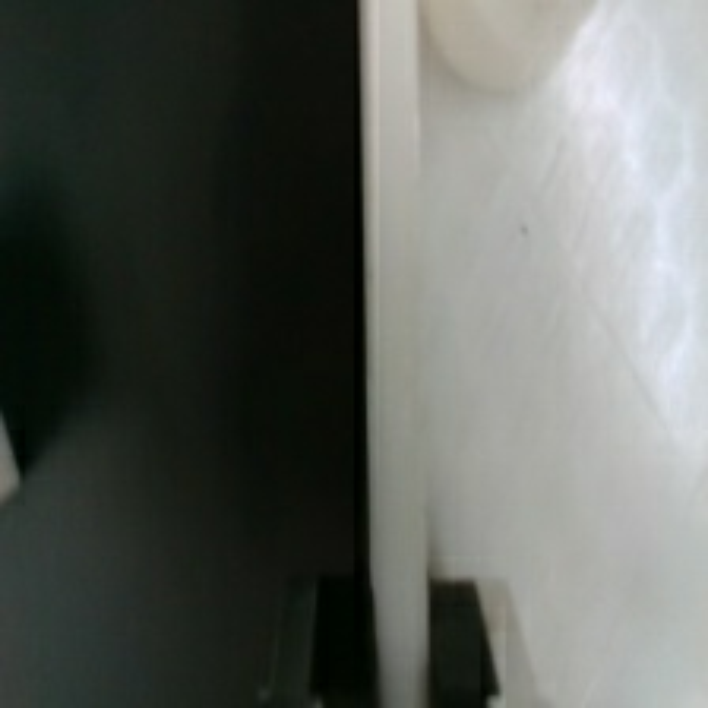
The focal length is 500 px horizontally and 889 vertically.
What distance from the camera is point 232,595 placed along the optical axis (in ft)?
0.368

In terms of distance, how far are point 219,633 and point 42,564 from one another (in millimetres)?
39

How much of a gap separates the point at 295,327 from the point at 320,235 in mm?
12

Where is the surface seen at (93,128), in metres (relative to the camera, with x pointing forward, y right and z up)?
(0.101, -0.053, 0.025)

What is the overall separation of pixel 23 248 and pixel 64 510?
32 mm

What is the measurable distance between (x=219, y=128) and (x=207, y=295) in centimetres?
2.0

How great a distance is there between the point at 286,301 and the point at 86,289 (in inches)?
1.61

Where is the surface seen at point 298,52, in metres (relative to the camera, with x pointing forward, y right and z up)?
(0.101, -0.012, 0.034)

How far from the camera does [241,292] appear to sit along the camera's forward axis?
0.105 m

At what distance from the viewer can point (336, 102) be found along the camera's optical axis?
10.2cm

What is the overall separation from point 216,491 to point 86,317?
34 mm

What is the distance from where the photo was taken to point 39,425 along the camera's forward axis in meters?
0.106

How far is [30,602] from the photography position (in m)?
0.110

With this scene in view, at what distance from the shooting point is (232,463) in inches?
4.30

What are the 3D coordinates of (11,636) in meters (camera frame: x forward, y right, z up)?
(0.111, -0.077, -0.036)

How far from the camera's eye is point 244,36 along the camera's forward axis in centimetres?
10.0

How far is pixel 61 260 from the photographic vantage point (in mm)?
103

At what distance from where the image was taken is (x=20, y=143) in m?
0.100
